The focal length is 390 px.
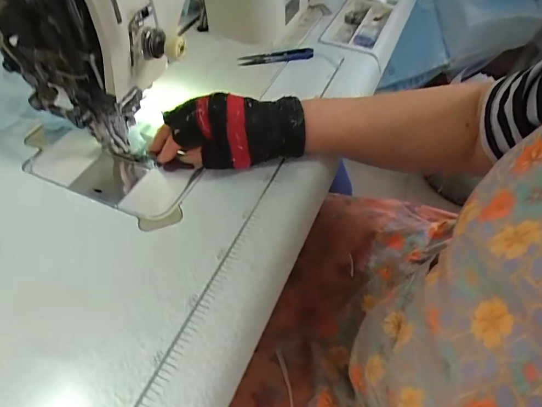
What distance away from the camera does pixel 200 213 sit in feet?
1.227

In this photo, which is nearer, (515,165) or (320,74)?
(515,165)

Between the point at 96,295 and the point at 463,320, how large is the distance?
0.918 ft

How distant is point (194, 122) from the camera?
37.5 centimetres

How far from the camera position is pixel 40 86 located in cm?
35.6

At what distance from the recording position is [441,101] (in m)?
0.399

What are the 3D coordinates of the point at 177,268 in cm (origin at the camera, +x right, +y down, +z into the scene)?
(-8.2, 5.7, 34.1)

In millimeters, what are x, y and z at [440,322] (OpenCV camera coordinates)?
(120, 84, 273)

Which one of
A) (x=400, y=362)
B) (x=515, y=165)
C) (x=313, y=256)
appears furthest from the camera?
(x=313, y=256)

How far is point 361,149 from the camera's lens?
40.9 centimetres

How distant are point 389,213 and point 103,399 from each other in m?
0.432

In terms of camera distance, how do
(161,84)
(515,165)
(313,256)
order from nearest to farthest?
(515,165)
(161,84)
(313,256)

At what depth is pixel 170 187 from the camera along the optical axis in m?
0.396

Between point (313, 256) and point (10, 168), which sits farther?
point (313, 256)

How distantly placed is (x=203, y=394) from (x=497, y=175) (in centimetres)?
26.9

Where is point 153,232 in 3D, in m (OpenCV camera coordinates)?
(-0.111, 0.028, 0.365)

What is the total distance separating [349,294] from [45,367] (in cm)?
37.6

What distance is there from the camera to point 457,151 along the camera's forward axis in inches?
15.55

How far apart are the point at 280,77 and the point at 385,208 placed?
243 mm

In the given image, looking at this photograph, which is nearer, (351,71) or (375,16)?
(351,71)

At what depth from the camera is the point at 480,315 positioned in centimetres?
23.0

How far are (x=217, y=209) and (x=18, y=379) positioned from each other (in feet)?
0.667

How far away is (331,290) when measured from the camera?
1.824ft
